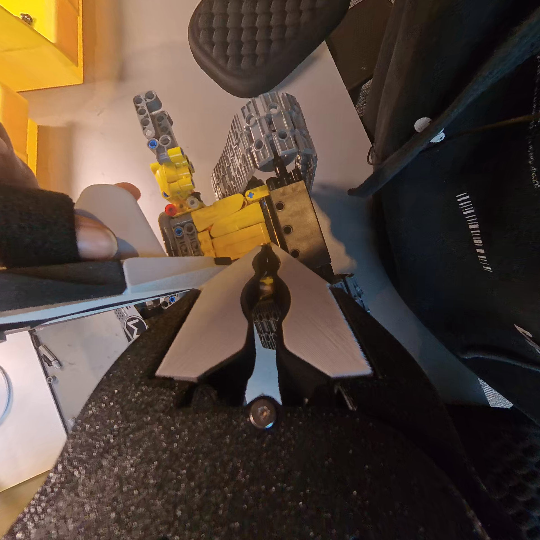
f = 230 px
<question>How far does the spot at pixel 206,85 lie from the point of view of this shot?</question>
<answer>approx. 10.5 in</answer>
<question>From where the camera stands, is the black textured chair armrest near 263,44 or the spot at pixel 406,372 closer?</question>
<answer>the spot at pixel 406,372</answer>
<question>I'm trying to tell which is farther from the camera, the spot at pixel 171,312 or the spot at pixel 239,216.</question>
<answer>the spot at pixel 239,216</answer>
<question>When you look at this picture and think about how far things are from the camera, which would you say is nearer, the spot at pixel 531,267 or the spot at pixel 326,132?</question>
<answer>the spot at pixel 531,267</answer>
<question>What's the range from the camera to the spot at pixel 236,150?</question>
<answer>approx. 5.9 in</answer>
